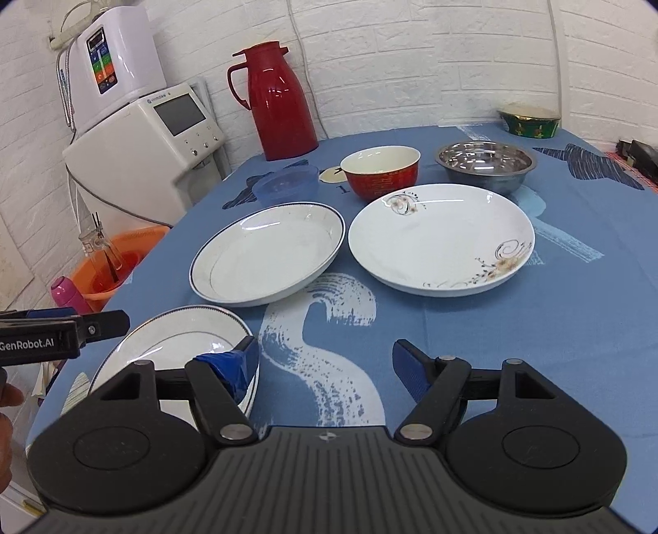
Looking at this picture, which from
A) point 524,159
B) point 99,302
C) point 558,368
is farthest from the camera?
point 99,302

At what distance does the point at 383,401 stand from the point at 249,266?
8.52 inches

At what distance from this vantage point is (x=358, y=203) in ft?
1.36

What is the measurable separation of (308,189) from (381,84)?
17.77 inches

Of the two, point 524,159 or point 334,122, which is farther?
point 334,122

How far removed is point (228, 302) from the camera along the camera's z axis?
0.26 m

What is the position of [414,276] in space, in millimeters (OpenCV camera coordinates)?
(76, 8, 268)

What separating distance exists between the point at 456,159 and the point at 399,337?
300mm

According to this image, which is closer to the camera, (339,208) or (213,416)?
(213,416)

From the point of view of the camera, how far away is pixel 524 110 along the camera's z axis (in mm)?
545

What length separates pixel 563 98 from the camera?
54.3 cm

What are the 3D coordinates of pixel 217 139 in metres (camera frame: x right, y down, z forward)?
(-0.303, -0.351, 0.746)

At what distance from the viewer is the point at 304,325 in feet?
0.85

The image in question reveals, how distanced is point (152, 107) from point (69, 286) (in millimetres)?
442

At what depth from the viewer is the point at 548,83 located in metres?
0.54

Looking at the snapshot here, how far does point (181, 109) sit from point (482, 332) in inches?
31.44

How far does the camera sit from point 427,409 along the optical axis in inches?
2.58

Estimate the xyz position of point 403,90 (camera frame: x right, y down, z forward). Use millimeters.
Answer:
(183, -442, 656)

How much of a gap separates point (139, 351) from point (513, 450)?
305mm

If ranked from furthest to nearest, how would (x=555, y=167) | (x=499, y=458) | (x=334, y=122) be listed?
1. (x=334, y=122)
2. (x=555, y=167)
3. (x=499, y=458)

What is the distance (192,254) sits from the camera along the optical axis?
41.2 centimetres

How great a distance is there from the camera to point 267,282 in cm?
30.6

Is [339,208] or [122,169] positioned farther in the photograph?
[122,169]
